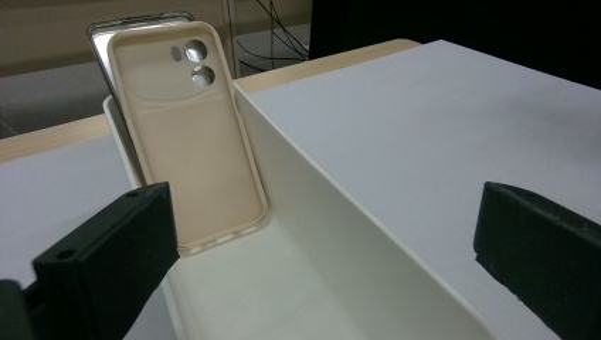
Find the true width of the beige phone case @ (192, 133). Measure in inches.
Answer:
approx. 3 in
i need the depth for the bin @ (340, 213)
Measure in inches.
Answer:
approx. 7 in
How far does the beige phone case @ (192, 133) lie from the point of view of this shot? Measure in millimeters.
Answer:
approx. 246 mm
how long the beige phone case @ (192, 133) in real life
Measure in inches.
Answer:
approx. 7 in
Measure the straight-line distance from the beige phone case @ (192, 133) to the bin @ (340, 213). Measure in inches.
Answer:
approx. 6 in
